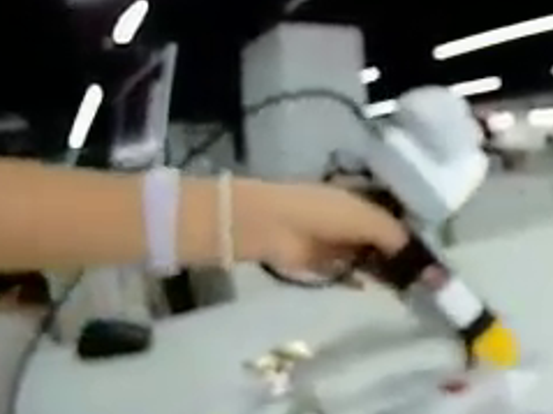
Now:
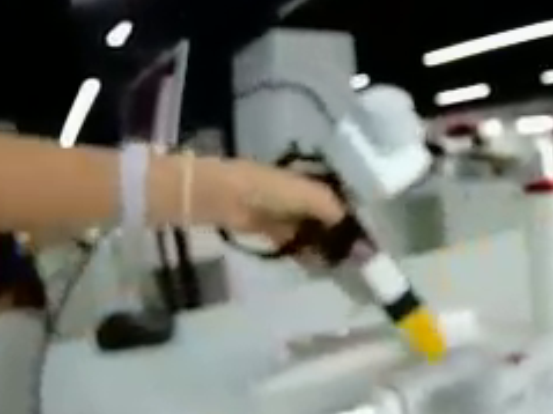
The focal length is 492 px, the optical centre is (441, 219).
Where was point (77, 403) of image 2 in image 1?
[57, 411]
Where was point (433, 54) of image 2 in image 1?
[444, 47]
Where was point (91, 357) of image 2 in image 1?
[72, 365]
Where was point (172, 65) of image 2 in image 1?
[159, 71]
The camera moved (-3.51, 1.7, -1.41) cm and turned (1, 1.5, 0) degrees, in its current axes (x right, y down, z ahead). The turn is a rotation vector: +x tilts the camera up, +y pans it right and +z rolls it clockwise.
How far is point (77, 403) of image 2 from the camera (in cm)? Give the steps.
Match in image 1: (57, 411)
Lens distortion: too large to triangulate
Estimated depth ≈ 29.4 cm
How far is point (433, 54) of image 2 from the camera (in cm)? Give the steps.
Match in image 1: (444, 47)
Lens distortion: too large to triangulate
Estimated depth ≈ 475.5 cm
